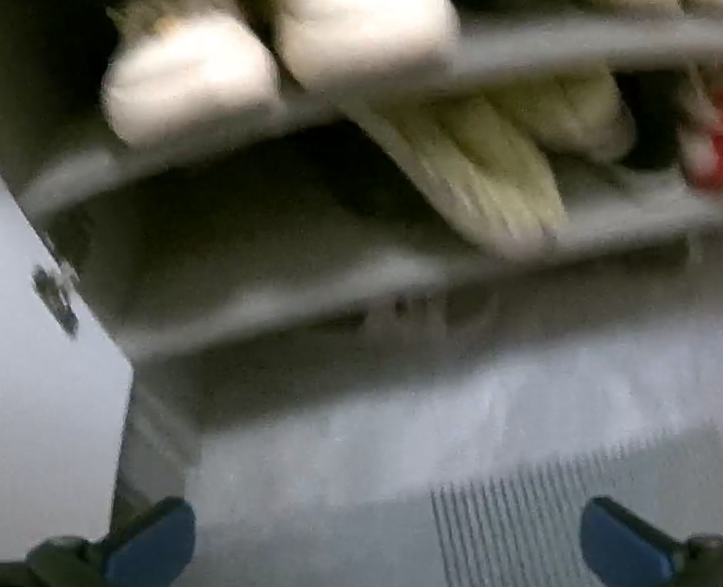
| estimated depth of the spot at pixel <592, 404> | 22.4 inches |
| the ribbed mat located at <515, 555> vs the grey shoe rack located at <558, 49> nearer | The grey shoe rack |
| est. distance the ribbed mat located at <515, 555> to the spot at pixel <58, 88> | 22.5 inches |
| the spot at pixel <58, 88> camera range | 18.0 inches |
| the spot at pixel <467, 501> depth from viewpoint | 20.6 inches |
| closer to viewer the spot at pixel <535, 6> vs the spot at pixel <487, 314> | The spot at pixel <535, 6> |
